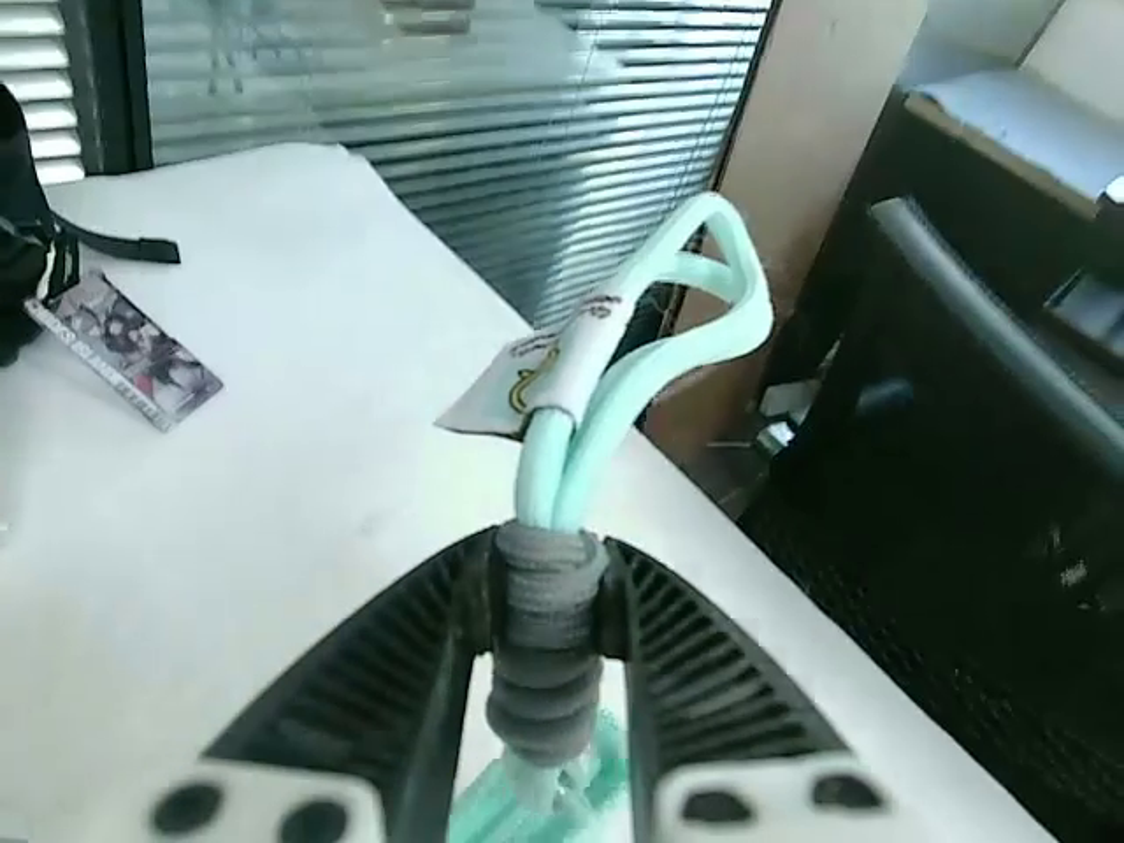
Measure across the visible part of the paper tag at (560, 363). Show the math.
Physical span ≈ 3.2 cm
Edge pixels: (497, 434), (620, 297)
Span in the image = √((620 - 497)² + (434 - 297)²) = 184 px
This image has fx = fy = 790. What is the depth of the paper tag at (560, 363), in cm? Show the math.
Distance from the camera = focal length × physical span / span in the image = 790 × 3.2 / 184 = 13.7 cm
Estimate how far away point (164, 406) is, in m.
0.455
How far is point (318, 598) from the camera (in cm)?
41.5
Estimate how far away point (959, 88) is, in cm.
139.7
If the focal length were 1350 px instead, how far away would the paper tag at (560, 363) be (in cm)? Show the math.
Distance from the camera = focal length × physical span / span in the image = 1350 × 3.2 / 184 = 23.5 cm
